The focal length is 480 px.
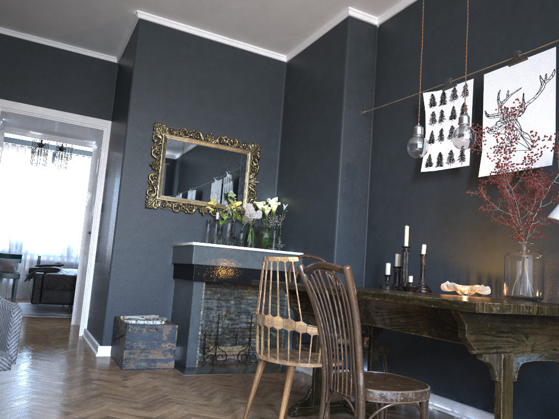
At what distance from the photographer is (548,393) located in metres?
2.46

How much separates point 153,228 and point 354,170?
181 cm

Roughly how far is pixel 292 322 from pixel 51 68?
423 cm

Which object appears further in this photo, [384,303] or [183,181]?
[183,181]

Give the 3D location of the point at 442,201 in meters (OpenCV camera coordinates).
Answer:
(1.10, -0.11, 3.25)

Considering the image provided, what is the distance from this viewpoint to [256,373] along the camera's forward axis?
2.34 meters

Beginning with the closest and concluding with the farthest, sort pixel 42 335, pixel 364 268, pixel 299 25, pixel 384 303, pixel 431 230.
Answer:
pixel 384 303, pixel 431 230, pixel 364 268, pixel 299 25, pixel 42 335

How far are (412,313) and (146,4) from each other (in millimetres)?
3576

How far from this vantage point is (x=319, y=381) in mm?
2747

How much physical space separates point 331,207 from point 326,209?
0.26 feet

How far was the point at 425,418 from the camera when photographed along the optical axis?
1.72m

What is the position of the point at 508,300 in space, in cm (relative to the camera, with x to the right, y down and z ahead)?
(104, 38, 220)

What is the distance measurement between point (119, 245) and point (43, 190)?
580 centimetres

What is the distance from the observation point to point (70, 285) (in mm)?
6628

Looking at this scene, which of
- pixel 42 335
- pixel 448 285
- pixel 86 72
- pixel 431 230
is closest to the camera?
pixel 448 285

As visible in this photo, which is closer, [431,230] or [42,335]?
[431,230]

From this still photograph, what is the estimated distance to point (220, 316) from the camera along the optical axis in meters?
4.43

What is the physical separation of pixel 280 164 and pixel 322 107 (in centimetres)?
84

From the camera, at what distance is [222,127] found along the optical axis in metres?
4.62

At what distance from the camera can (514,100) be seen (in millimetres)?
2737

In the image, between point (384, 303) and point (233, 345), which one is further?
point (233, 345)

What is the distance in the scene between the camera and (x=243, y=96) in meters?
4.75

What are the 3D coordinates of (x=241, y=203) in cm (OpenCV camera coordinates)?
(-35, -13, 448)
